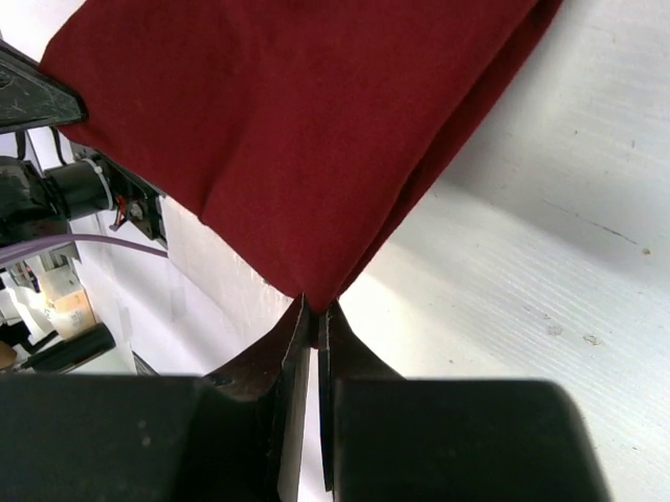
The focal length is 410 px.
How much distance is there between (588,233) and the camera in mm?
164

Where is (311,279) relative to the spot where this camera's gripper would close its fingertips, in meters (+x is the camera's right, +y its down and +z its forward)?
(-0.003, -0.008, 0.005)

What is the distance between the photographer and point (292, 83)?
0.19m

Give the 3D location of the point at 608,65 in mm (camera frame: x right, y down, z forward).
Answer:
(93, -65, 138)

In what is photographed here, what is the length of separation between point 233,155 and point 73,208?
35.2 centimetres

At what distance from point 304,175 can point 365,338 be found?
5.85 inches

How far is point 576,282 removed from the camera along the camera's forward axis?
0.17 metres

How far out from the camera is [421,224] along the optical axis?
0.713ft

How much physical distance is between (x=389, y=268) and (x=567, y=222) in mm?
103

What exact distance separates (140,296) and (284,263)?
558mm

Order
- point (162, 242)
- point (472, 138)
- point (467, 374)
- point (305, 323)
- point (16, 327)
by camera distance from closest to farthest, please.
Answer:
point (305, 323) → point (472, 138) → point (467, 374) → point (162, 242) → point (16, 327)

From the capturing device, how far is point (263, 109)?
19.8 centimetres

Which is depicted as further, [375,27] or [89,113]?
[89,113]

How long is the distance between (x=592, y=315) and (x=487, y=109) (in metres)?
0.10

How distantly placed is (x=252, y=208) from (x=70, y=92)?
12.8 centimetres

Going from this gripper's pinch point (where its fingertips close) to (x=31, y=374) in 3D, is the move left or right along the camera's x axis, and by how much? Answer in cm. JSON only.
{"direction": "left", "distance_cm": 1.8}

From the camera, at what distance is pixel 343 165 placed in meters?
0.17

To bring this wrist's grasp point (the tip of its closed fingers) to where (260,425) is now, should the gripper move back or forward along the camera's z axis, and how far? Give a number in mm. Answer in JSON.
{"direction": "back", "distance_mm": 102}

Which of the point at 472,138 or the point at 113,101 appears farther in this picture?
the point at 113,101

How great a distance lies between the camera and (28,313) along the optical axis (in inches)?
34.79

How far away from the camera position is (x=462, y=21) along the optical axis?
5.85 inches

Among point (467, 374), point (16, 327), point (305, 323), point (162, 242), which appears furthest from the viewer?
point (16, 327)

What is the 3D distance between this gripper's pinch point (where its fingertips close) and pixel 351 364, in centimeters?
6.8

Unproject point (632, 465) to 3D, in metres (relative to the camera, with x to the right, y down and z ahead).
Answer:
(0.141, 0.099, 0.192)

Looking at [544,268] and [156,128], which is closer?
[544,268]

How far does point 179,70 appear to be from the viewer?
20.7 centimetres

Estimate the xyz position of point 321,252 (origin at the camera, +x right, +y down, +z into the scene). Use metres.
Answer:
(-0.005, -0.002, 0.160)
